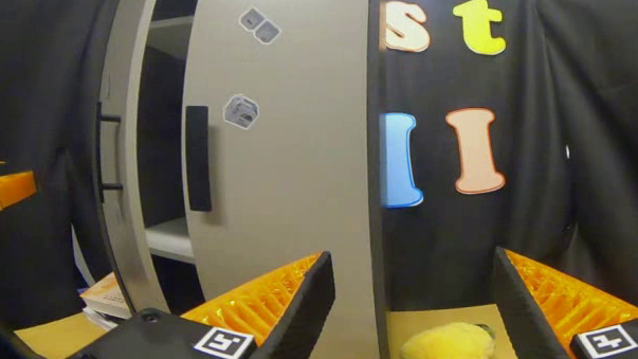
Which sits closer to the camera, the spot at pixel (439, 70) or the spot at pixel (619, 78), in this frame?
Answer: The spot at pixel (619, 78) is nearer.
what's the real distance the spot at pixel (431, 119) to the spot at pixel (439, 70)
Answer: Just about 192 millimetres.
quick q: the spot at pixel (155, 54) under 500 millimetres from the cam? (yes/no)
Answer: no
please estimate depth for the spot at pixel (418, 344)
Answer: Looks like 645 millimetres.
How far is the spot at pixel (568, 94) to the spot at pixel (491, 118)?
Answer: About 294 millimetres, straight-line.
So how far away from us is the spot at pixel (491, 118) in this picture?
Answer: Estimated at 976 millimetres.
